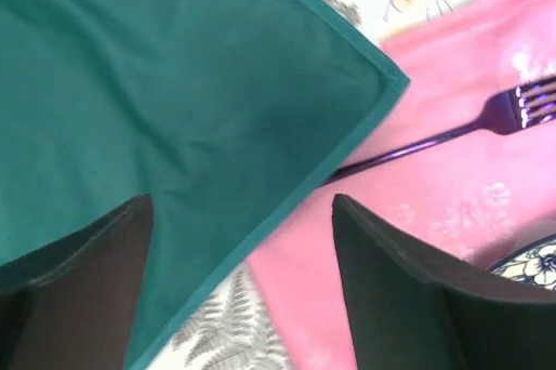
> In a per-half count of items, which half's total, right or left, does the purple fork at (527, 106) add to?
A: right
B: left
A
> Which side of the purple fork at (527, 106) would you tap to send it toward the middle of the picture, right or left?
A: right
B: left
A
